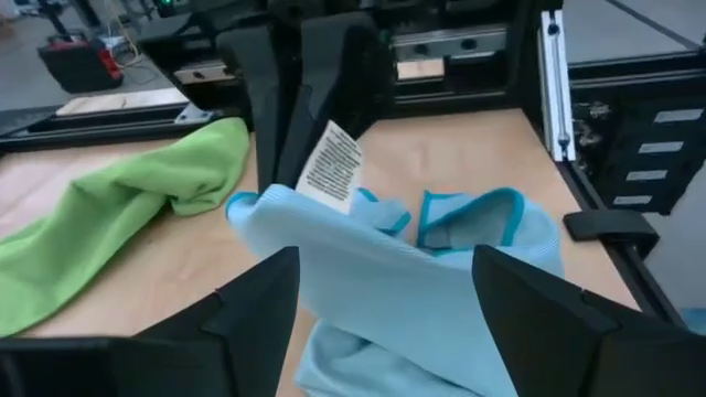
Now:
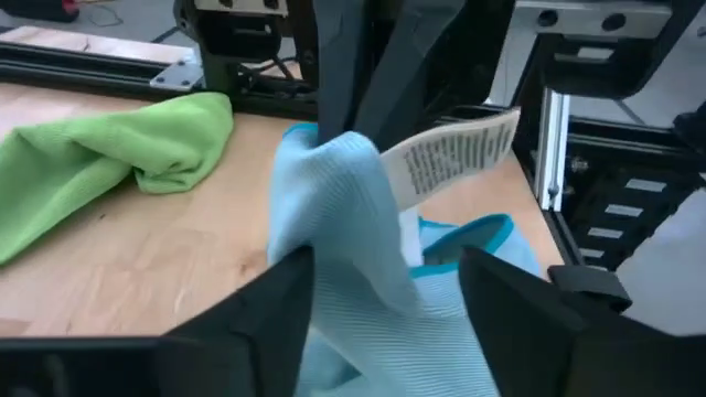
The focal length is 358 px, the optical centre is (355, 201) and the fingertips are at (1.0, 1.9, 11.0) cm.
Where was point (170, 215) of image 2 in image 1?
[204, 231]
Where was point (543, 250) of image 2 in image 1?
[558, 203]
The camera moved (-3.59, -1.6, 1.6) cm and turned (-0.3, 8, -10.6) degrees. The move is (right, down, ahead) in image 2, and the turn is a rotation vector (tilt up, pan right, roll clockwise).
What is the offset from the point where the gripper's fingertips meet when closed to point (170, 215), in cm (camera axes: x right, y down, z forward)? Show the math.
In image 1: (204, 231)
Lens distortion: small
Corrected for the turn = (204, 231) rotated by (0.3, -8, 10.6) degrees = (138, 196)
Shift in x = 138 - 170 = -32 px
Pixels from centre = 138 - 355 = -217 px
Depth = (focal length * move right - pixels from centre * move ahead) / shift = (358 * (-3.59) - (-217) * 1.6) / (-32) = (-1285.22 - (-347.2)) / (-32) = -938.02 / (-32) = 29.3 cm
Right of the camera ~ -15.3 cm
Down from the camera ~ 1.2 cm
Offset = (right, down, depth) - fingertips = (-15.3, 1.2, 29.3) - (1.0, 1.9, 11.0) = (-16.3, -0.7, 18.3) cm
If I closed now, would that point be between the fingertips? no
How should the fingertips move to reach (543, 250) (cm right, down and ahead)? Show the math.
In image 1: (558, 203)
Lens distortion: small
Corrected for the turn = (558, 203) rotated by (0.3, -8, 10.6) degrees = (493, 232)
Shift in x = 493 - 543 = -50 px
Pixels from centre = 493 - 355 = 138 px
Depth = (focal length * move right - pixels from centre * move ahead) / shift = (358 * (-3.59) - 138 * 1.6) / (-50) = (-1285.22 - 220.8) / (-50) = -1506.02 / (-50) = 30.1 cm
Right of the camera ~ 15.9 cm
Down from the camera ~ 4.2 cm
Offset = (right, down, depth) - fingertips = (15.9, 4.2, 30.1) - (1.0, 1.9, 11.0) = (14.9, 2.3, 19.1) cm
If I closed now, would that point be between the fingertips? no
